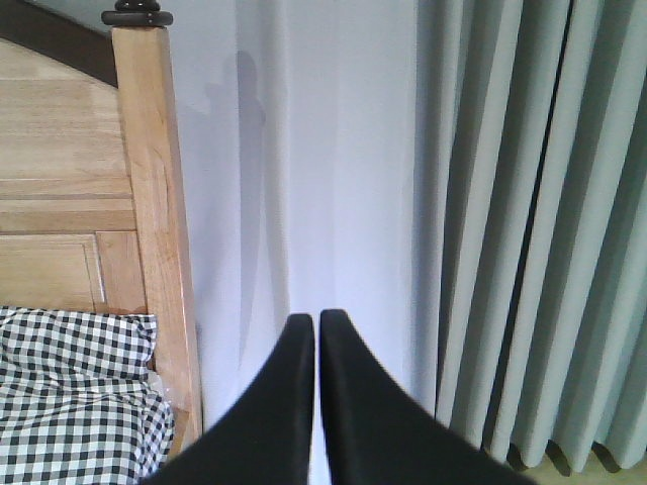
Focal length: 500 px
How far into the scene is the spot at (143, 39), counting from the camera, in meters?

around 0.664 m

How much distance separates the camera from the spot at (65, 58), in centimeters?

around 68.9 cm

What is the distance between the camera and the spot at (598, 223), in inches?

around 39.7 in

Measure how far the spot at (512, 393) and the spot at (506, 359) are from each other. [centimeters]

around 9.3 cm

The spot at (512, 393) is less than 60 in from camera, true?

yes

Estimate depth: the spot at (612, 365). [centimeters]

around 115.0 cm

